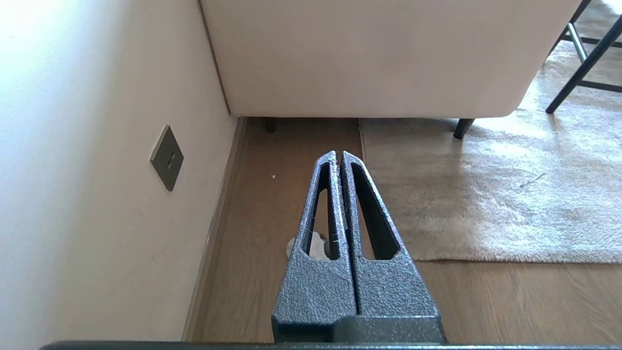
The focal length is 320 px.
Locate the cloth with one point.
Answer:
[315,245]

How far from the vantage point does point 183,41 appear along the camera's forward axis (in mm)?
614

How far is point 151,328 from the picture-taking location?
51.9 cm

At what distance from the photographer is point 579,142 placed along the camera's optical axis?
1059 millimetres

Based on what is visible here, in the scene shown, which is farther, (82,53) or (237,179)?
(237,179)

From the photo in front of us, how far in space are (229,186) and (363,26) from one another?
54.9cm

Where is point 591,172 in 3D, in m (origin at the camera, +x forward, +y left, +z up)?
(0.979, -0.878, 0.029)

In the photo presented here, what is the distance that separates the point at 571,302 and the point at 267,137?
0.950m

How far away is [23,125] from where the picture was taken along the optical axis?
0.918ft

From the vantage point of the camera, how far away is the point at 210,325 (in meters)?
0.715

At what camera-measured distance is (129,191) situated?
0.443 m

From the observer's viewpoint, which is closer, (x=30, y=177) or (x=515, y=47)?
(x=30, y=177)

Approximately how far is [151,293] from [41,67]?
0.359 m

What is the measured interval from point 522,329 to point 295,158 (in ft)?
2.425

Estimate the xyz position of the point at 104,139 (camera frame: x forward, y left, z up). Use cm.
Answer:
(38.7, 25.2, 5.2)

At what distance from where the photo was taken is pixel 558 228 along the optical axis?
0.856m

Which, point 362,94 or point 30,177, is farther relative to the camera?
point 362,94

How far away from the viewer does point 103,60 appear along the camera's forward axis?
1.256 ft
